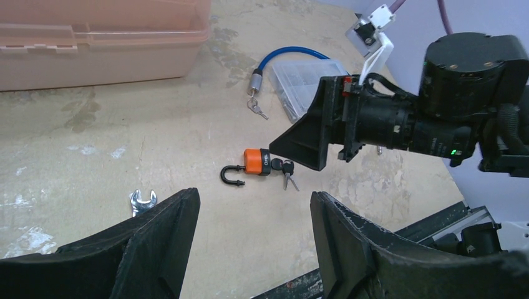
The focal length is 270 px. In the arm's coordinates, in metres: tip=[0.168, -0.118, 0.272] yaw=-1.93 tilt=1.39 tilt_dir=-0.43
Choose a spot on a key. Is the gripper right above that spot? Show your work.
Key: pixel (252, 102)
Spot straight below the gripper: (182, 262)
Error right in the picture ≈ 0.084 m
Error up in the picture ≈ 0.302 m
Picture right, in the arm's axes = (cos(yaw), sin(yaw)) = (cos(-1.93), sin(-1.93)) = (-0.352, -0.936)
Picture up, in the arm's axes = (-sin(yaw), cos(yaw)) = (0.936, -0.352)
Move = error right * picture right + error up * picture up = 0.084 * (-0.352, -0.936) + 0.302 * (0.936, -0.352) = (0.253, -0.185) m
New position = tip + move = (0.168, -0.118) + (0.253, -0.185) = (0.421, -0.303) m
Distance to move = sqrt(0.253^2 + (-0.185)^2) = 0.313 m
Lined up (within 0.02 m)? 0.313 >= 0.02, so no
